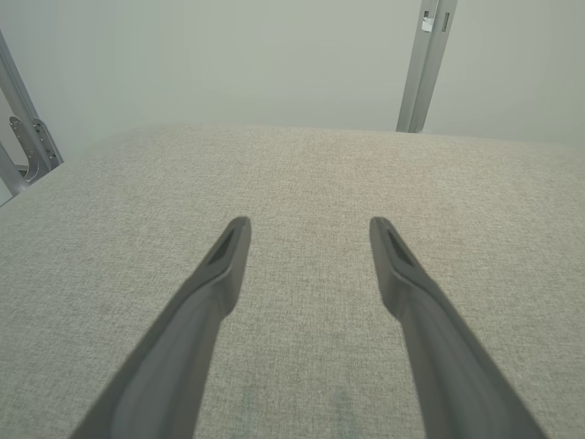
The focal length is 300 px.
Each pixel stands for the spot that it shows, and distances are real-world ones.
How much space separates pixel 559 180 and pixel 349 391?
12.82 inches

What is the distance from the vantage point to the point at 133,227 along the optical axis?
0.258 meters

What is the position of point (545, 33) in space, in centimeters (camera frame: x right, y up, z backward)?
(53.0, 39.0, -57.1)

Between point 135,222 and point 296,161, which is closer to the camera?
point 135,222

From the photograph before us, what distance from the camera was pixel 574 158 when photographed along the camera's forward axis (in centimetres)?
35.8

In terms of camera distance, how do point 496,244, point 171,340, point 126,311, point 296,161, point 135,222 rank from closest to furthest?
point 171,340 → point 126,311 → point 496,244 → point 135,222 → point 296,161

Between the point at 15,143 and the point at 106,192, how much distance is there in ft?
2.559

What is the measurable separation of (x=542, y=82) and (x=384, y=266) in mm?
832

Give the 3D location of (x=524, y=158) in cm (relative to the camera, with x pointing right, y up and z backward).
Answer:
(29.0, 7.6, -35.4)

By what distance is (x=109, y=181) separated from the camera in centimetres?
32.1

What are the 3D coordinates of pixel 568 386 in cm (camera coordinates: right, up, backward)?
(15.3, -9.3, -15.6)

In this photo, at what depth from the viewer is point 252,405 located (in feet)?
0.517

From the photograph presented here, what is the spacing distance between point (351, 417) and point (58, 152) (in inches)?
41.71

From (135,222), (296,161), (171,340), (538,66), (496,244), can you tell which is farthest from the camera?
(538,66)

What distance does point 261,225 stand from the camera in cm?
25.4

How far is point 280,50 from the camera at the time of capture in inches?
25.48

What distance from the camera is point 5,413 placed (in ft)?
0.512

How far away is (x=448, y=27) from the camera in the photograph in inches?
23.22

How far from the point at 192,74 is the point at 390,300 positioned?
76.5 centimetres

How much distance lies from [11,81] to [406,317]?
1059 mm

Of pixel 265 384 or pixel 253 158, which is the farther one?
pixel 253 158

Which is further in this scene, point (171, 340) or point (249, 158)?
point (249, 158)

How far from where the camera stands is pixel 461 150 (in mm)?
369
